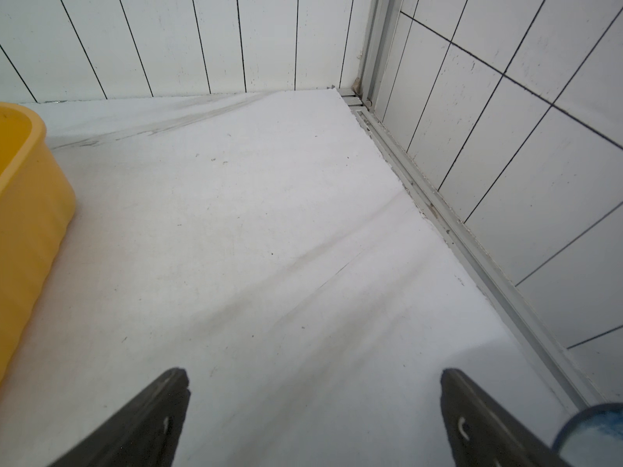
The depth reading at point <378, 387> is 15 centimeters.
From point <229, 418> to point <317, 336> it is 6 centimeters.
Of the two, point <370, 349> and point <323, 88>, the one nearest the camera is point <370, 349>.
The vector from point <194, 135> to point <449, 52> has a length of 32 centimeters.
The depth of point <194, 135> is 30 centimeters.
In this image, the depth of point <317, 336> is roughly 17 centimeters.
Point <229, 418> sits 14 centimeters from the camera.
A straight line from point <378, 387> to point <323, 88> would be 41 centimeters long.
